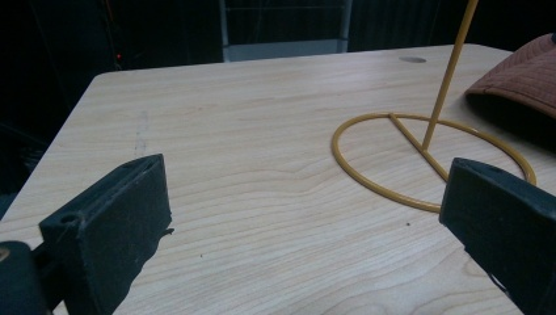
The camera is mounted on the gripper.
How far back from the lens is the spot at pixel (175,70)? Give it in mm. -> 481 mm, roughly.
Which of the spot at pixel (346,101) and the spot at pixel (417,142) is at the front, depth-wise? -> The spot at pixel (417,142) is closer to the camera.
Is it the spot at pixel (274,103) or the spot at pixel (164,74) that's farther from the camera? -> The spot at pixel (164,74) is the farther one.
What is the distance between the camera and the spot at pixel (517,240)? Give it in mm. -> The depth is 67 mm.
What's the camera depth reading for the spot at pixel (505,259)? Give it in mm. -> It's roughly 70 mm from the lens.
